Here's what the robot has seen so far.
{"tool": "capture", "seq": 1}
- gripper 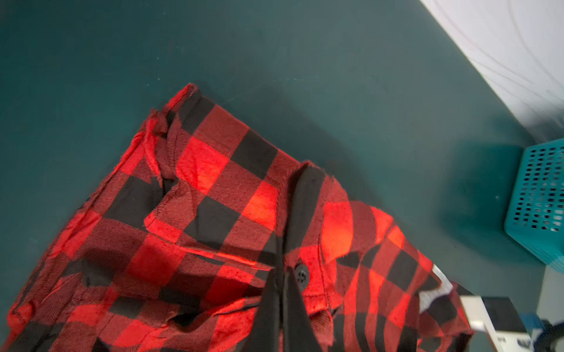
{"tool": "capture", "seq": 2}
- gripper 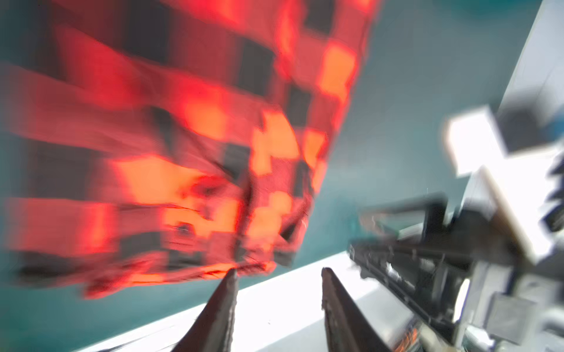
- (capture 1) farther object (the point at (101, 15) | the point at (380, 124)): The point at (380, 124).
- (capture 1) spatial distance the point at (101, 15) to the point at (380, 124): 328 mm.
